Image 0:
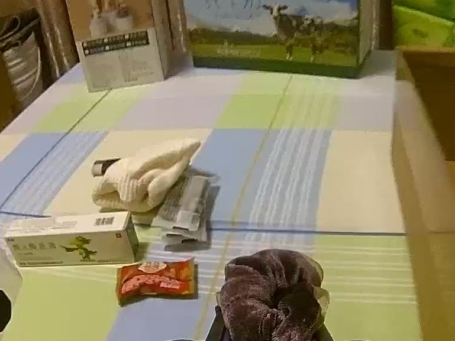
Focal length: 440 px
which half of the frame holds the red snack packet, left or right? Left
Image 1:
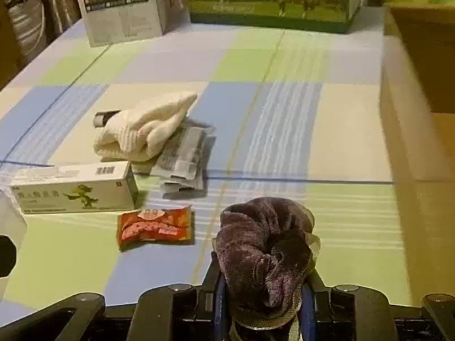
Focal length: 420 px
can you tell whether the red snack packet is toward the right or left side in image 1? Left
